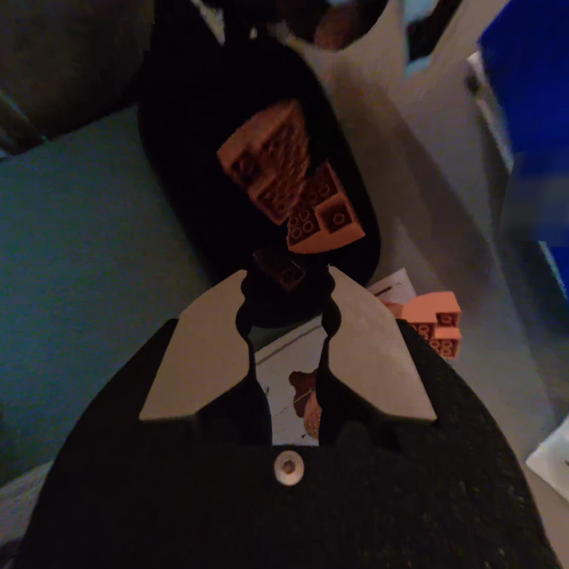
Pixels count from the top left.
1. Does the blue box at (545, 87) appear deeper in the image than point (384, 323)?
Yep.
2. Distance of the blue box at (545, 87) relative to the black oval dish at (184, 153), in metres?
0.235 metres.
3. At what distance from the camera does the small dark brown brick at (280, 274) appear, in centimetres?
17.0 centimetres.
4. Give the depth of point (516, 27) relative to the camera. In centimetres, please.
16.5 centimetres.
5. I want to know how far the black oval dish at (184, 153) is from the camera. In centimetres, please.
16.5 centimetres.
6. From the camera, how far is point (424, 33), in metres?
0.075 metres.
